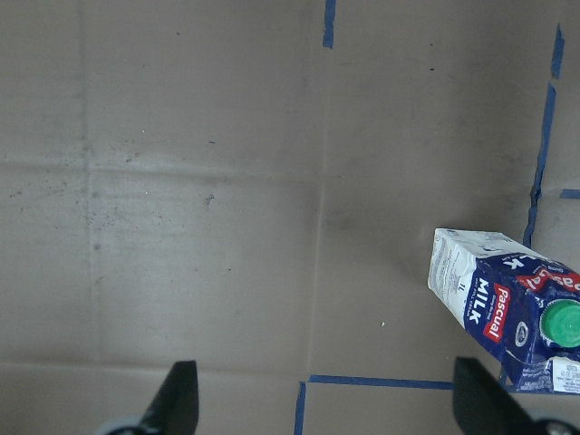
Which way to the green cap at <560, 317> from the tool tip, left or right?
From what I can see, right.
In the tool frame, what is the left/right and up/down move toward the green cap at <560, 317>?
Move 0.166 m to the right and 0.021 m down.
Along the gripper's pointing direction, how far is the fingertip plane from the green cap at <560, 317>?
About 0.120 m.
